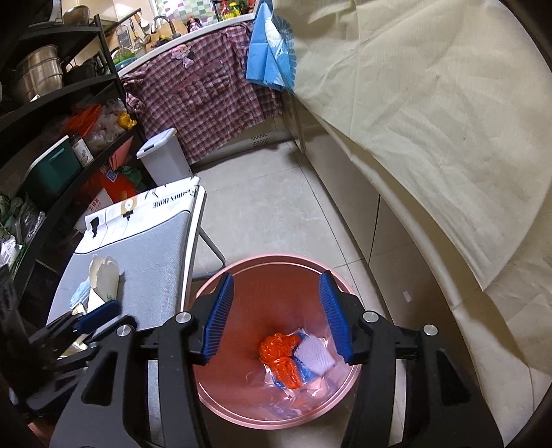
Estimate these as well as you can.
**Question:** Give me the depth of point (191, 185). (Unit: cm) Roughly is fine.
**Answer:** It's roughly 45 cm from the lens.

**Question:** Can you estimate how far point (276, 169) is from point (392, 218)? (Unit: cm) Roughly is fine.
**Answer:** Just about 83 cm.

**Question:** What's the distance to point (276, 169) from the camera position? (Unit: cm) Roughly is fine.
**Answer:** The camera is 104 cm from point (276, 169).

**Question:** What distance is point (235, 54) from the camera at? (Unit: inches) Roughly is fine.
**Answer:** Roughly 31 in.

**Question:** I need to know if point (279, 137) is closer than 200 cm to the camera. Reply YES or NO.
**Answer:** YES

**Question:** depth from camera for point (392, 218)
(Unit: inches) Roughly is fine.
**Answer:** The depth is 11 in.

